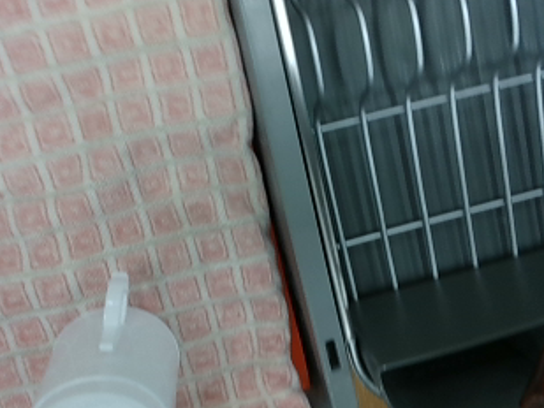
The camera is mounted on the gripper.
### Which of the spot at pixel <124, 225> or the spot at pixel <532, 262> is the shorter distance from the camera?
The spot at pixel <124, 225>

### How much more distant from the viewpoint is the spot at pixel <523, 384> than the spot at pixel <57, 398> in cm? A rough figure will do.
8 cm

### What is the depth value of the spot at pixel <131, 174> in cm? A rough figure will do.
30 cm

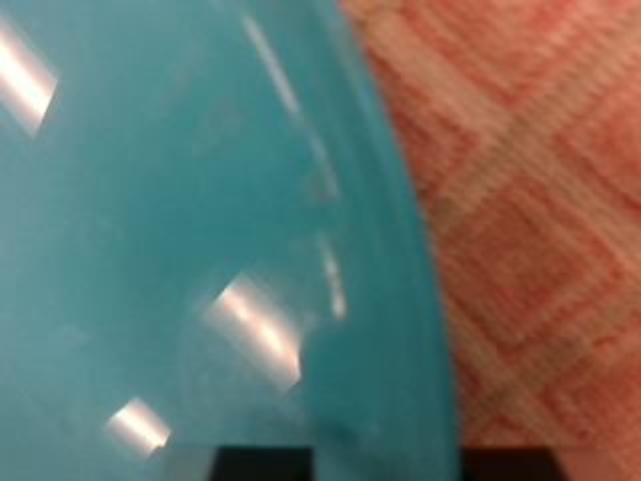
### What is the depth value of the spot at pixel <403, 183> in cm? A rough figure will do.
7 cm

